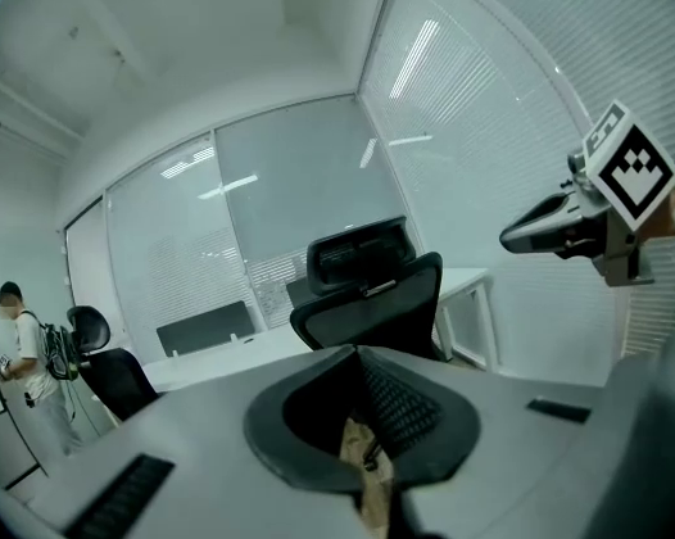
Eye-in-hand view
More than 1.1 m between the camera and the chair seen at [372, 297]? True or false? false
More than 0.9 m between the camera and pixel [259, 311]? True or false? true
More than 0.7 m between the camera and pixel [356, 87]? True or false? true
More than 3 m between the camera and pixel [318, 89]? True or false? false
More than 0.6 m between the camera and pixel [191, 185]? True or false? true
More than 2 m between the camera and pixel [218, 350]? True or false? false
Less than 1.8 m between the lens and pixel [207, 349]? True or false? true
What's the as-the-crow-flies distance from pixel [191, 185] to the chair seen at [372, 297]? 1.60 m
